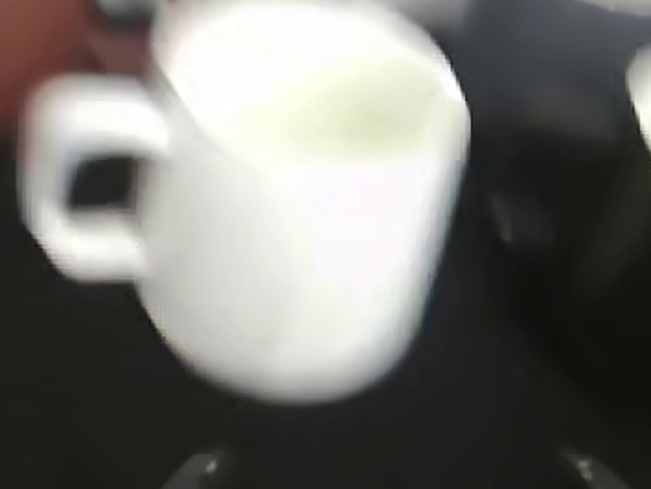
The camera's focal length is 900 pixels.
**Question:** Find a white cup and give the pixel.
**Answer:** column 300, row 179

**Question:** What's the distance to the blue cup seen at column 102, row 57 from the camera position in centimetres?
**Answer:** I can't see the blue cup here.

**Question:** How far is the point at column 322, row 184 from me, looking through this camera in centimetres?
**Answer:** The point at column 322, row 184 sits about 21.5 cm away.

